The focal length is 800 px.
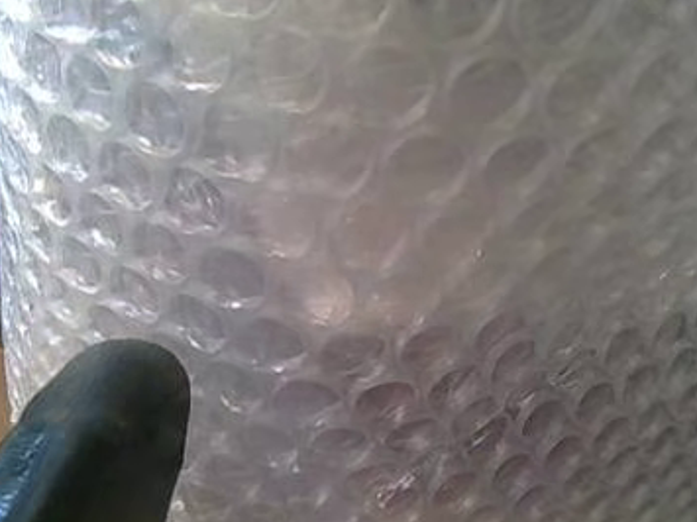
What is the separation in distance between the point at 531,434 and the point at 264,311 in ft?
0.18

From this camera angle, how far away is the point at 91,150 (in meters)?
0.10

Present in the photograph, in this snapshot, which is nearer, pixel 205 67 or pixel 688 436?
pixel 205 67

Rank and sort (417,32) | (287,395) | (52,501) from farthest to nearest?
1. (287,395)
2. (417,32)
3. (52,501)

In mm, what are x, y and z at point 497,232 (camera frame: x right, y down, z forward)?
(20, -4, 106)

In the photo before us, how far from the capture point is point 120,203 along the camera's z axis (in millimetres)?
105

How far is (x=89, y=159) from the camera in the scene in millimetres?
103

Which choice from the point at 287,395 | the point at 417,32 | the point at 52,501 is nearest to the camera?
the point at 52,501

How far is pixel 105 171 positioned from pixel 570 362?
7.6cm

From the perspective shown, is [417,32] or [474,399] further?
[474,399]

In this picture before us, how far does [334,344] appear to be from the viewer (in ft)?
0.37

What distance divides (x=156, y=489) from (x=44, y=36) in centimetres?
5.4

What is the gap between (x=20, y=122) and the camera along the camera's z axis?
104mm

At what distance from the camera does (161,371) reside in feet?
0.29

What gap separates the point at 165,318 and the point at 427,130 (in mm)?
45

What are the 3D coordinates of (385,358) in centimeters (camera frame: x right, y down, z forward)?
(0.5, 1.4, 11.5)

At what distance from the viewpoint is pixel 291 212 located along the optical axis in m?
0.10

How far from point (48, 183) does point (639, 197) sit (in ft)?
0.26

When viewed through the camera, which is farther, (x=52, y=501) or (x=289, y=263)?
(x=289, y=263)

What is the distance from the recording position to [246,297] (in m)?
0.11

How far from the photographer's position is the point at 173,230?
0.344 ft

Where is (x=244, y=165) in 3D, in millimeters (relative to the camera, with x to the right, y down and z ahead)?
(-13, -12, 98)

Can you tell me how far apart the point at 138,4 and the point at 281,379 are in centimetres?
5.4
